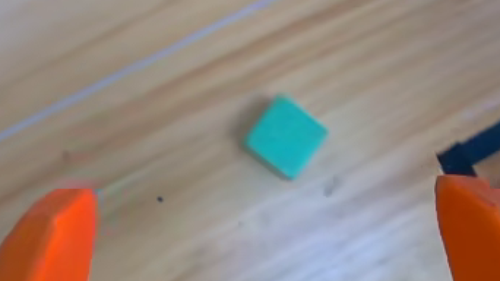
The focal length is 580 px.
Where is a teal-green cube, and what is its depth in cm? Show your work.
Location: (285, 136)
Edges: (267, 163), (304, 112)
Span in pixels = √((304 - 267)² + (163 - 112)²) = 63 px
Actual span ≈ 4.0 cm
Depth = focal length × actual span / span in pixels = 580 × 4.0 / 63 = 36.8 cm
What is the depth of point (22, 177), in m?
0.394
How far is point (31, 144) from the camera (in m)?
0.394
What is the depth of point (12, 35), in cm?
39.4
